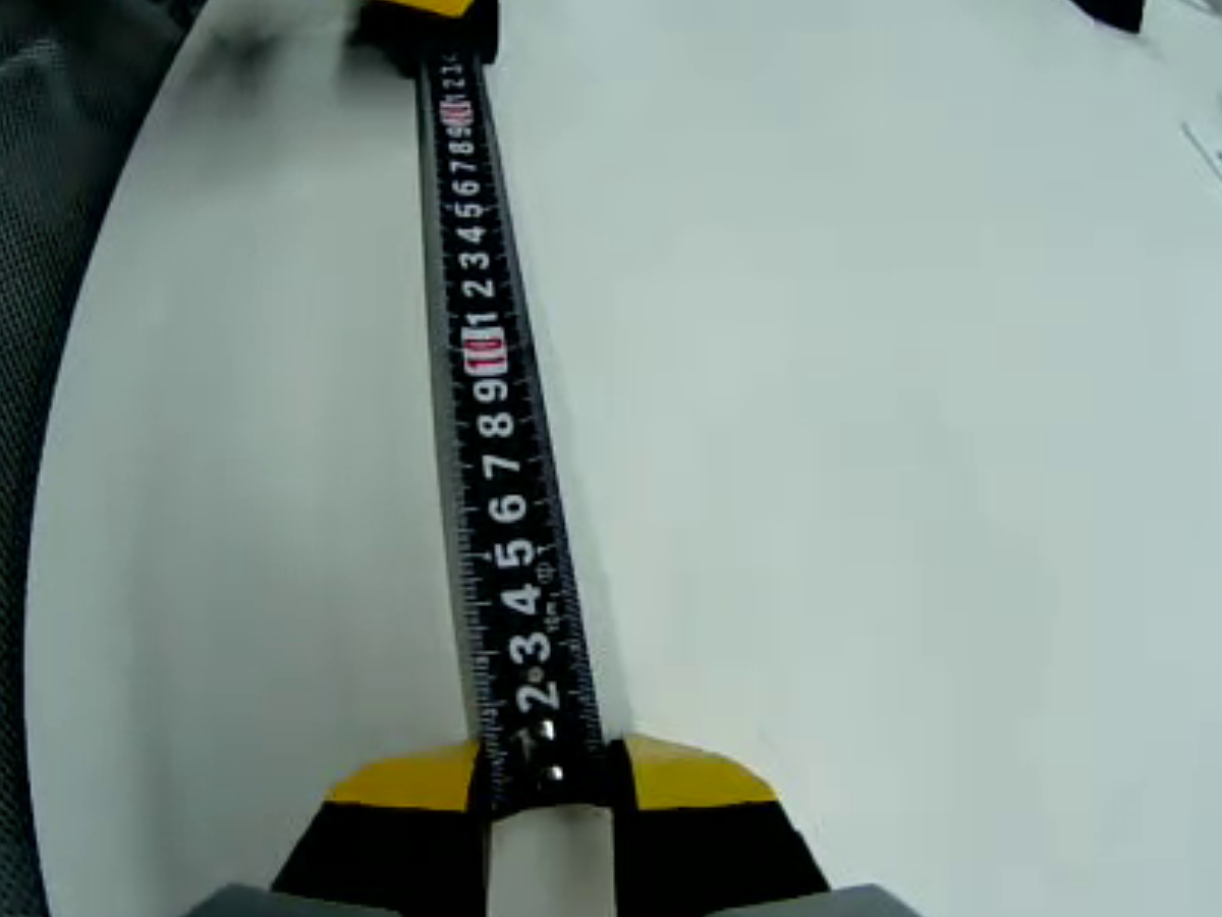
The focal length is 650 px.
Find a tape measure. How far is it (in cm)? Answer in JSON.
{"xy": [523, 643], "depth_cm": 12.1}
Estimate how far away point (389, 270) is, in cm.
18.2
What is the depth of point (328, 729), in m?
0.13
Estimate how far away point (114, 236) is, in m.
0.21
